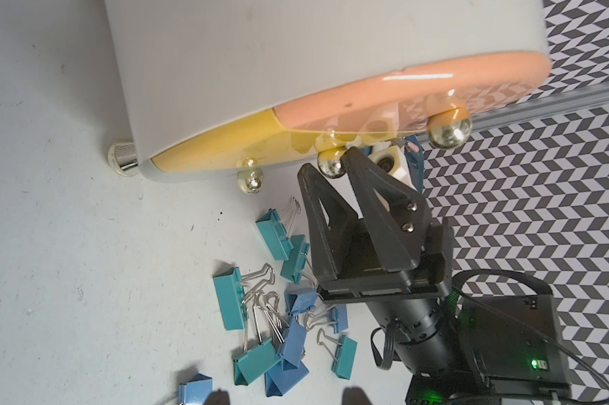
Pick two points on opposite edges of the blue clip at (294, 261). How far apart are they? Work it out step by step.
True size ≈ 5.4 cm
Opposite edges: (289, 280), (303, 235)
Apparent size = sqrt((303 - 289)^2 + (280 - 235)^2) = 47 px
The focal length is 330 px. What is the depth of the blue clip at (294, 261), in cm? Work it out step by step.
Depth = focal length * true size / apparent size = 330 * 5.4 / 47 = 37.9 cm
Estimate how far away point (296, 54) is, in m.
0.115
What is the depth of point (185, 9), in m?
0.131
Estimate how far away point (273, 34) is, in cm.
11.7
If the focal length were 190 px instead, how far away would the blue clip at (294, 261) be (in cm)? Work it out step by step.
Depth = focal length * true size / apparent size = 190 * 5.4 / 47 = 21.8 cm
